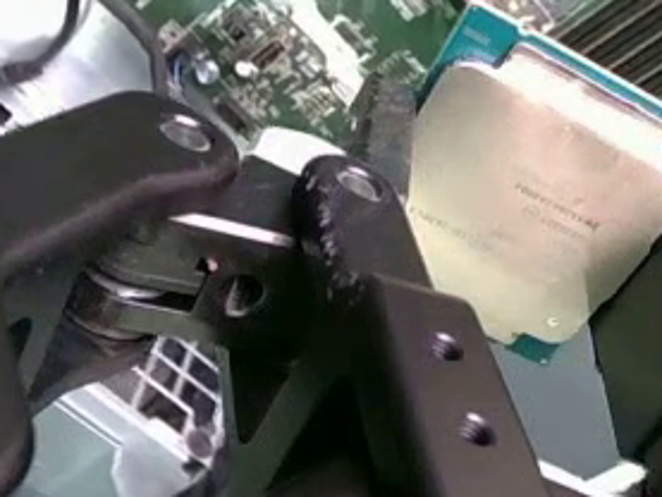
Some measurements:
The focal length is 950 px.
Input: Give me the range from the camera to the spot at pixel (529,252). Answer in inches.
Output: 5.8
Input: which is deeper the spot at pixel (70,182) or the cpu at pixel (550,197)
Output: cpu at pixel (550,197)
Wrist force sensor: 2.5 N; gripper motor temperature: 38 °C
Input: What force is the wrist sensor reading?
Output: The wrist force sensor reads 2.5 N.
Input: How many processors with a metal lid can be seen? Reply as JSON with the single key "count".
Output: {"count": 1}
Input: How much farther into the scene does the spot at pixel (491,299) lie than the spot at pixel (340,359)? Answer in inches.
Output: 2.5
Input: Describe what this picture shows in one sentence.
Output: Black gripper parts are in the foreground, with a metal-topped computer processor on the right and a green circuit board behind them.
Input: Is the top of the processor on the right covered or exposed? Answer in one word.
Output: Exposed
